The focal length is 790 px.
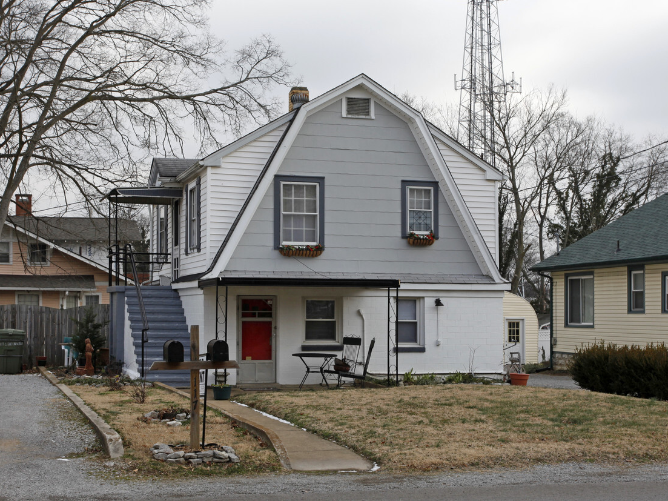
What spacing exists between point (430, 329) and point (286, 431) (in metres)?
8.78

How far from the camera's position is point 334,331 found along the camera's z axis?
737 inches

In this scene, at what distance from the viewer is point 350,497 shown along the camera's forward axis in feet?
24.4

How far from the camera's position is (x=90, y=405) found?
521 inches

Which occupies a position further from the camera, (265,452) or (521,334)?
(521,334)

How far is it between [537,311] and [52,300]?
1304 inches

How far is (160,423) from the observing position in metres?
11.1

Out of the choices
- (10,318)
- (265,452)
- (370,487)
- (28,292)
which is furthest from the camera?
(28,292)

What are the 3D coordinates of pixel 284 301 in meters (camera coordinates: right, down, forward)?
(-1.13, 1.17, 18.29)

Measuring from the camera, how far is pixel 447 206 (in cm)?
1930

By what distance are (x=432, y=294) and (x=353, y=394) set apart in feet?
16.1

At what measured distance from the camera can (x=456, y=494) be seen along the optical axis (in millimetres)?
7585

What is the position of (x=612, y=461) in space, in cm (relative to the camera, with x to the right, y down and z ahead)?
(324, 246, 916)

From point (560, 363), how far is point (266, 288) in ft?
43.9

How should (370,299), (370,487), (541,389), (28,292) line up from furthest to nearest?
1. (28,292)
2. (370,299)
3. (541,389)
4. (370,487)

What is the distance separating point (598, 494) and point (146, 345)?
1209 cm

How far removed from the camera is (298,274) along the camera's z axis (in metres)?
18.1

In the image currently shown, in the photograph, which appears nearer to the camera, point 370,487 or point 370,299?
point 370,487

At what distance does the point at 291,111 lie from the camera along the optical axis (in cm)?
1930

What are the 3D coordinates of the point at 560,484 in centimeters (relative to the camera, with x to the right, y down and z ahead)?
(231, 239, 804)

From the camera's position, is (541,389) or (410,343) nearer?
(541,389)

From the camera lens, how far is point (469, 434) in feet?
34.1

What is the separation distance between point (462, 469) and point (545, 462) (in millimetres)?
1079
